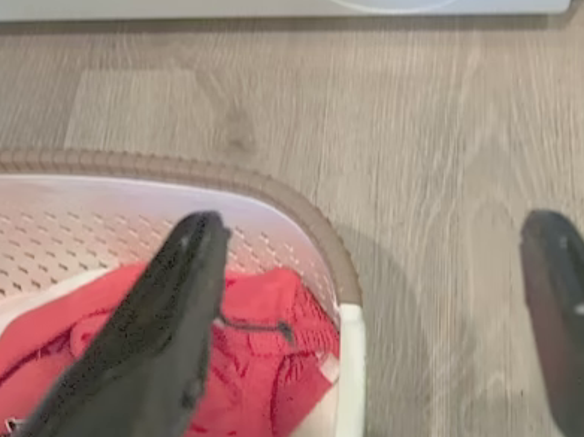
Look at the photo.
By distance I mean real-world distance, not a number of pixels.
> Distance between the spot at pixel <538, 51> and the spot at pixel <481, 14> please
Around 51 mm
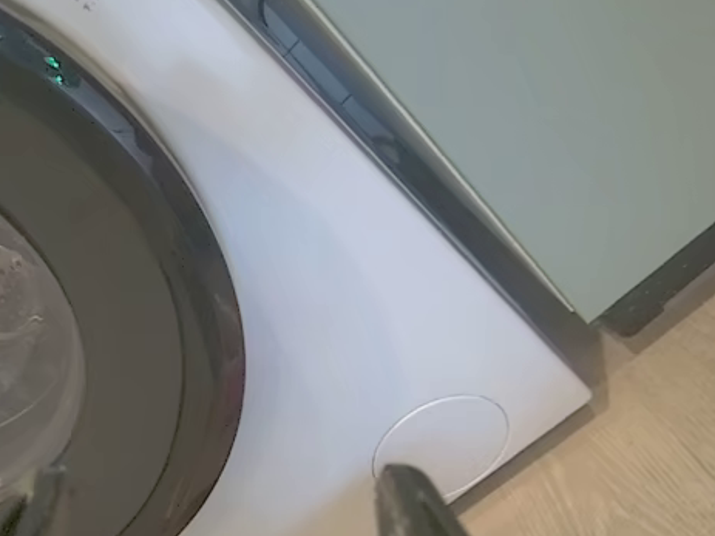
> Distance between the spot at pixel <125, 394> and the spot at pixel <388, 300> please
Around 186 mm
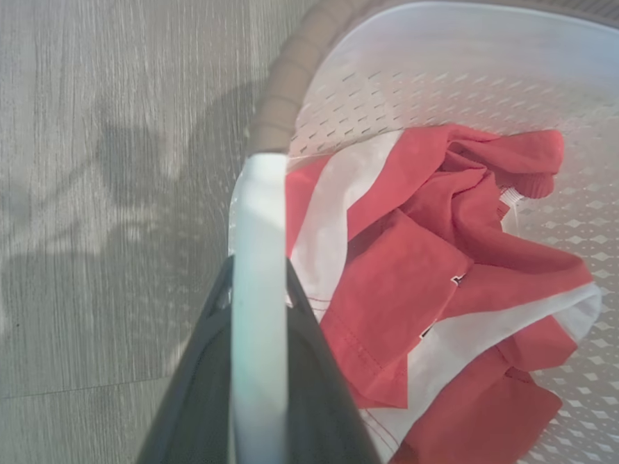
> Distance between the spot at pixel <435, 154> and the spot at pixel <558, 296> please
Around 94 mm
